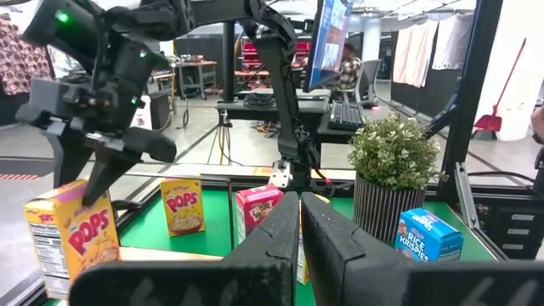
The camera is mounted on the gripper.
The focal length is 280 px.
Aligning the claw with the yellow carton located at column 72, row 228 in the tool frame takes 23 centimeters left and 12 centimeters down.
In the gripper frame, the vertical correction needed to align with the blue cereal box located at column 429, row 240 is 17 centimeters down.
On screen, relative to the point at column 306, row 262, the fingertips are higher.
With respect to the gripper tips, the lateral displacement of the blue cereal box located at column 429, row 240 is 19 centimeters right.
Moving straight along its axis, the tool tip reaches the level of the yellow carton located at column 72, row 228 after 16 centimeters.
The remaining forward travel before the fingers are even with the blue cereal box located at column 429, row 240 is 20 centimeters.
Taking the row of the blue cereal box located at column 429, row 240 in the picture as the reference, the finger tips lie above it.
